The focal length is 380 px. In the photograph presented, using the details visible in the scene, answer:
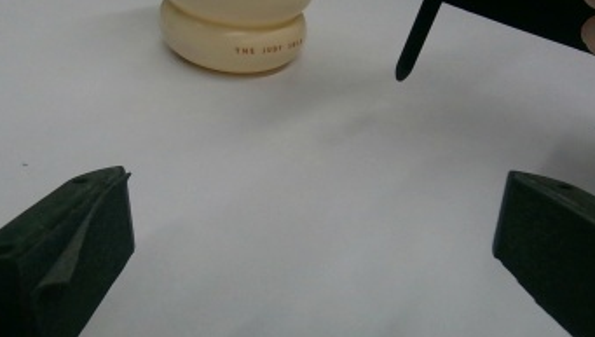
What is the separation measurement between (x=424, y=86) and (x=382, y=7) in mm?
161

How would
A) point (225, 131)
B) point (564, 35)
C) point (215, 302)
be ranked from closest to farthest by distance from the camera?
point (215, 302)
point (225, 131)
point (564, 35)

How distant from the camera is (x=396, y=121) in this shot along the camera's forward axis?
0.244m

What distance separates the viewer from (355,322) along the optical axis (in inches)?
5.42

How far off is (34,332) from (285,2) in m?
0.208

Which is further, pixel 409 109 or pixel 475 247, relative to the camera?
pixel 409 109

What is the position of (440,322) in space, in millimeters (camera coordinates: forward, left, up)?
(144, -53, -57)

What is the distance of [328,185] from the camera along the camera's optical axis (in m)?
0.188

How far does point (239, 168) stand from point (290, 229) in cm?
4.3

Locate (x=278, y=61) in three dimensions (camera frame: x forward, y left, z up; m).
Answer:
(0.246, 0.013, 0.069)

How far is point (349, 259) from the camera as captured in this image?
157 mm

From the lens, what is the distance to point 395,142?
0.226 meters

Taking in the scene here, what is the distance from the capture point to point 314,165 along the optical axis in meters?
0.197

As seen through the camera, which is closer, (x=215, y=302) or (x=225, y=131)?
(x=215, y=302)

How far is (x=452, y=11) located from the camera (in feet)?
1.446

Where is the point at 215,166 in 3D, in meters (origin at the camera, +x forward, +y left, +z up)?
(0.183, 0.040, 0.001)

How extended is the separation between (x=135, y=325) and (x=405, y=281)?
0.102m

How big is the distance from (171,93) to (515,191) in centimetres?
19.0

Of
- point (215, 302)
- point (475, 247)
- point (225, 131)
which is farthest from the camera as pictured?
point (225, 131)

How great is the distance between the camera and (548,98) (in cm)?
31.2

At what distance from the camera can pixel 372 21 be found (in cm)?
37.2

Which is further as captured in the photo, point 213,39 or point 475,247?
point 213,39

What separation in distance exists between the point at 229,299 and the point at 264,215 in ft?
0.138
